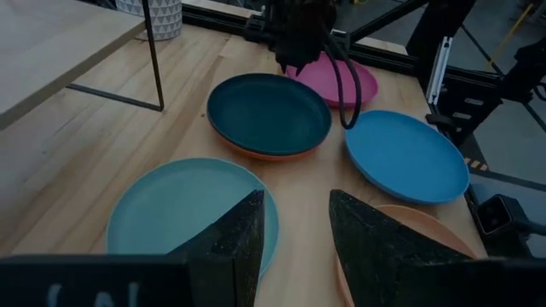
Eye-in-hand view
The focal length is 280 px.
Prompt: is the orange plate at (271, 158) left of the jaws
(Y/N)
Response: Y

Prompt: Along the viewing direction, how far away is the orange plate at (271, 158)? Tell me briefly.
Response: I'd estimate 400 mm.

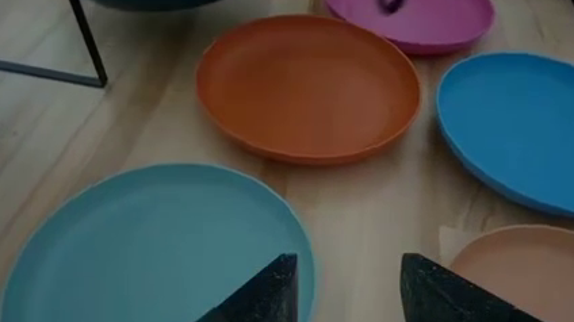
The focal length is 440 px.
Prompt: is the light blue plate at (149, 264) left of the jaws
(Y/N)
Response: Y

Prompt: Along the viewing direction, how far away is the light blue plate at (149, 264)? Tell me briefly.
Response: I'd estimate 297 mm.

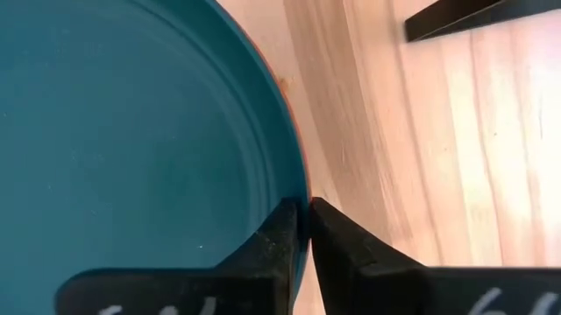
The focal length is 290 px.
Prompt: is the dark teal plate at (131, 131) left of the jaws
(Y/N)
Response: Y

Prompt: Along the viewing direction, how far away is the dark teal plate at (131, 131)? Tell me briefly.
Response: I'd estimate 130 mm.

